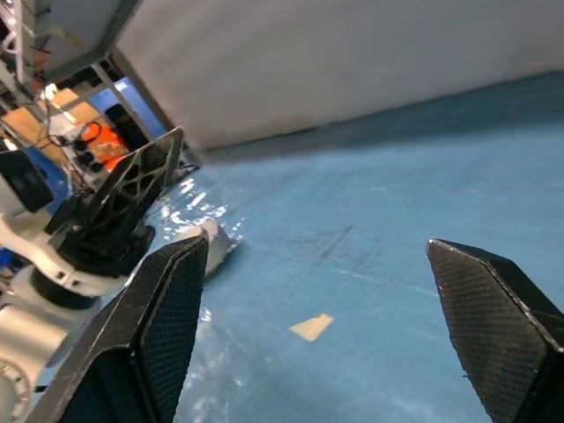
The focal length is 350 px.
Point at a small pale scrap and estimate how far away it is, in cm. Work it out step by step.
Pixel: (312, 328)
Endpoints: (298, 335), (332, 321)
Size in the image = √((332 - 298)² + (335 - 321)²) = 37 px
Actual size ≈ 2.8 cm
Distance = focal length × actual size / size in the image = 350 × 2.8 / 37 = 26.5 cm
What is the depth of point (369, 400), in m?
0.198
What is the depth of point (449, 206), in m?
0.307
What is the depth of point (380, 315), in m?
0.244
